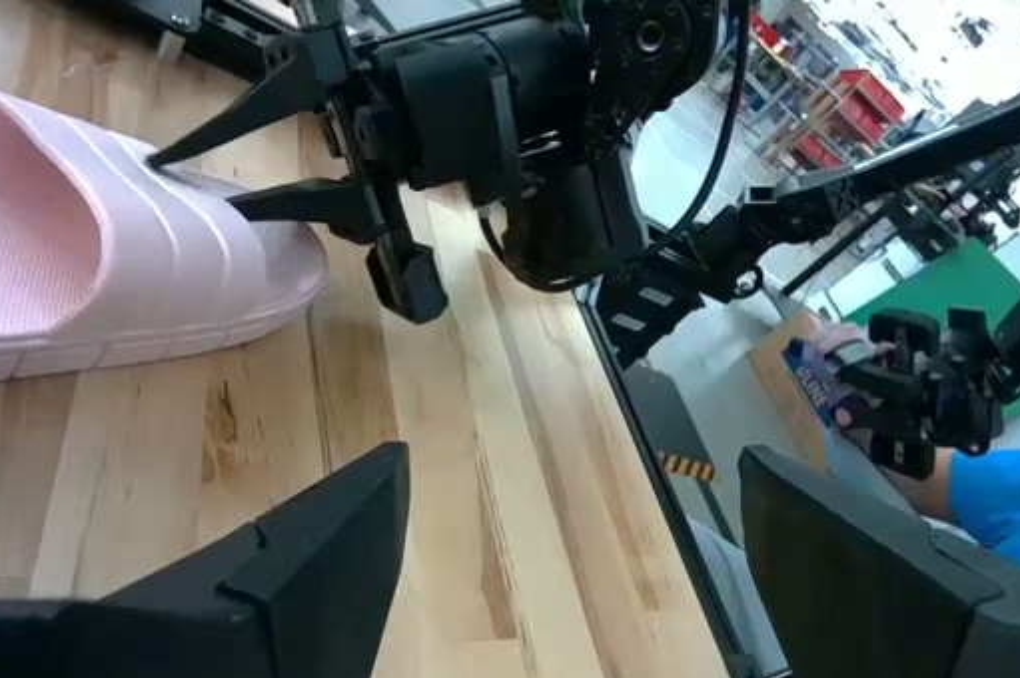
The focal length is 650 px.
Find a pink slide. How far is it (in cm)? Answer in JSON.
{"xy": [74, 262], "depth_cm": 23.4}
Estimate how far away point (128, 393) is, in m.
0.24
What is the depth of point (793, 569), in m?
0.09
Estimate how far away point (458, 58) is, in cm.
24.3
